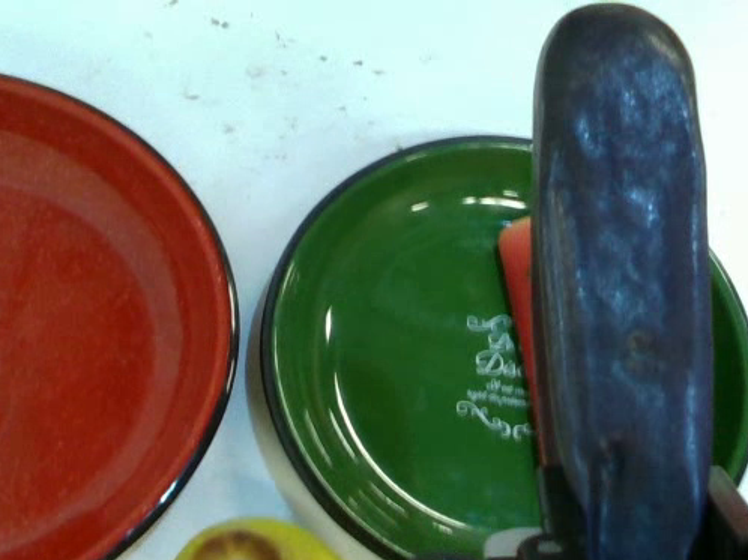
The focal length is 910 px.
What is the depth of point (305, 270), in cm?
39.6
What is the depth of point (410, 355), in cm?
41.3
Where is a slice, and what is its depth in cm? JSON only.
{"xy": [515, 302], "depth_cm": 42.3}
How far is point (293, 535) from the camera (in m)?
0.318
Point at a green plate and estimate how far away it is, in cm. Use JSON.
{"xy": [392, 421], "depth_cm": 39.9}
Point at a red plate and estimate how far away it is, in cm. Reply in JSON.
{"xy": [92, 344], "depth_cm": 38.6}
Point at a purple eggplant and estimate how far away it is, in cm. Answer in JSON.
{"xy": [619, 302], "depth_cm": 16.3}
